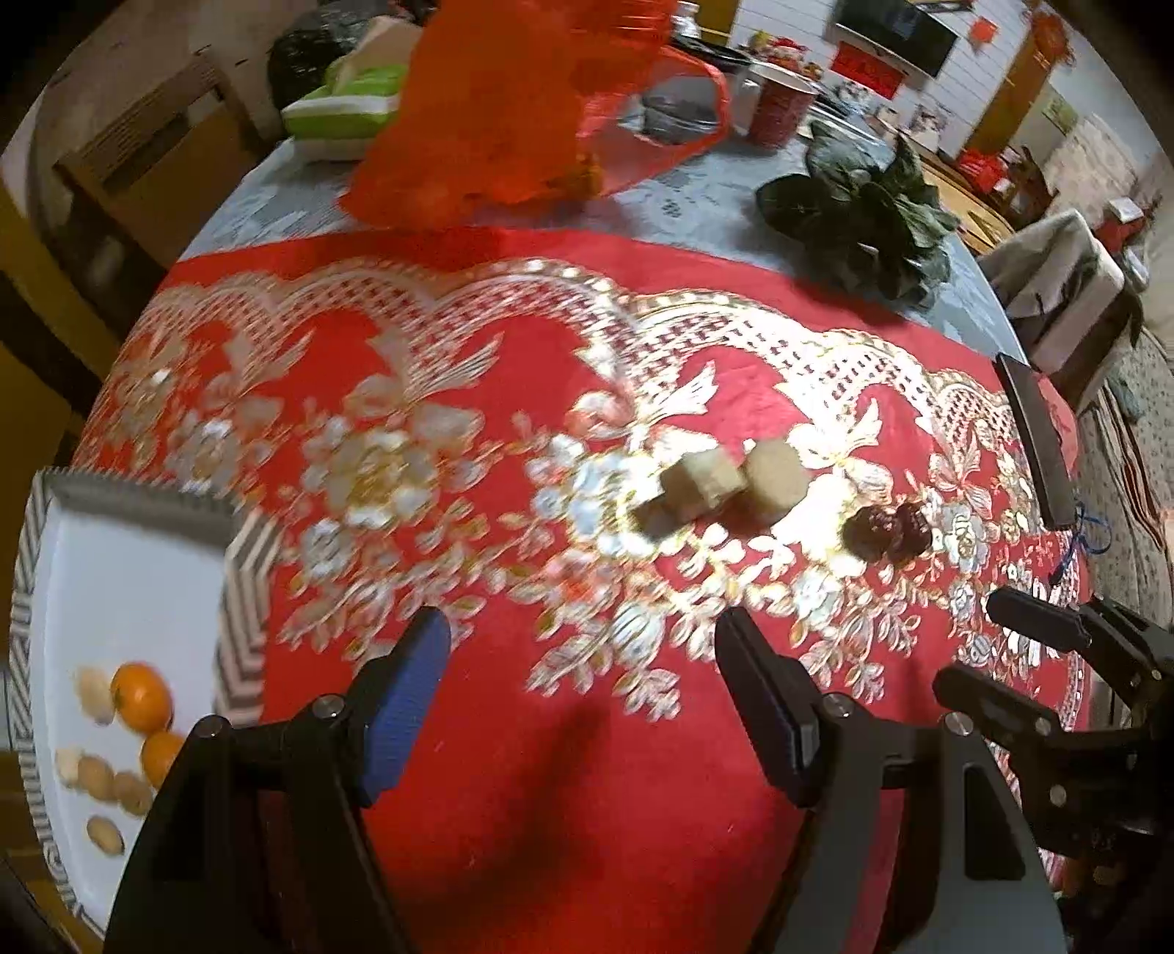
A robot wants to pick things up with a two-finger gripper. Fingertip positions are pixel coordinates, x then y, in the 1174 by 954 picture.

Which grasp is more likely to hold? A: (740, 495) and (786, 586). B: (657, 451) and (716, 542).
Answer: B

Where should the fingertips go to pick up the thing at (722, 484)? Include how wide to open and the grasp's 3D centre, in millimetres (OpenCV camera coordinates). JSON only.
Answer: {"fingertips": [[666, 449], [719, 538]], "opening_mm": 43, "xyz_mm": [45, -1, 181]}

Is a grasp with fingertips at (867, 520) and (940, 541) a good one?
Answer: No

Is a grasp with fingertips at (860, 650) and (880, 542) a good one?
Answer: No

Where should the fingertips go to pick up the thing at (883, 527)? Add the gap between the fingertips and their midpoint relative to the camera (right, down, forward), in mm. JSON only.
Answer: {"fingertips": [[880, 488], [897, 577]], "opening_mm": 47, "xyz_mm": [154, 19, 189]}

